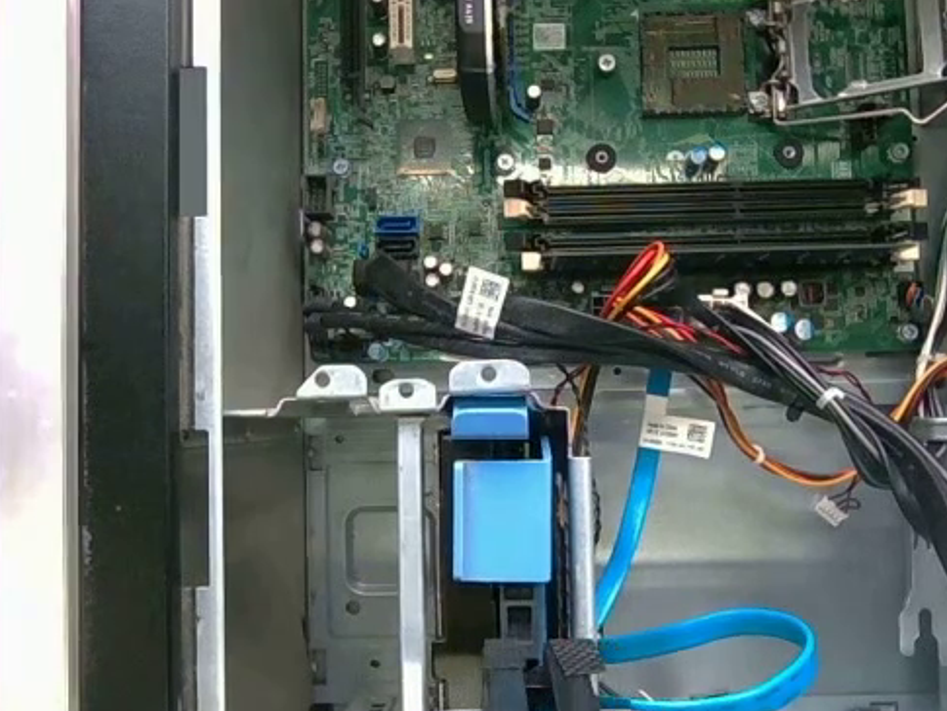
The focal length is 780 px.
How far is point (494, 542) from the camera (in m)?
0.166
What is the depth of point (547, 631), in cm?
17.2
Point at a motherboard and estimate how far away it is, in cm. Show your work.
Position in the image: (549, 94)
Opposite edges: (307, 125), (910, 125)
Size in the image = 910 - 307 = 603 px
Actual size ~ 24.2 cm
Distance from the camera = focal length * actual size / size in the image = 780 * 24.2 / 603 = 31.3 cm
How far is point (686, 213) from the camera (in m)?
0.300
